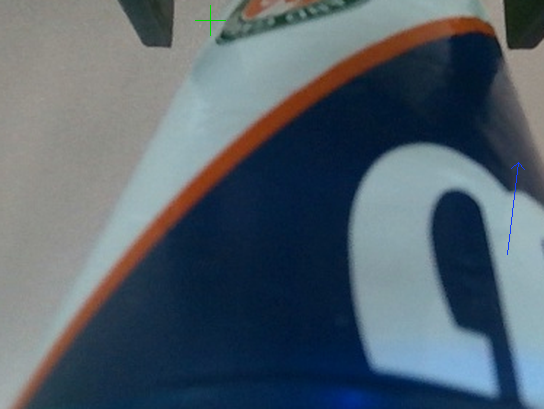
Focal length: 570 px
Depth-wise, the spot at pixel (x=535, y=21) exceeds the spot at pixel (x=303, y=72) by 26mm.
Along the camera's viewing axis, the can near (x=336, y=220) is 86mm out.
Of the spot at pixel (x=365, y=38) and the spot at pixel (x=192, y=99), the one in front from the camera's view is the spot at pixel (x=365, y=38).
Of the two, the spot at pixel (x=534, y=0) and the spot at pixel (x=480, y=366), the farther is the spot at pixel (x=534, y=0).
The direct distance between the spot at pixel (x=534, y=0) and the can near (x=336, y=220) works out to 84mm.
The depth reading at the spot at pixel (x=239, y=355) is 87mm.
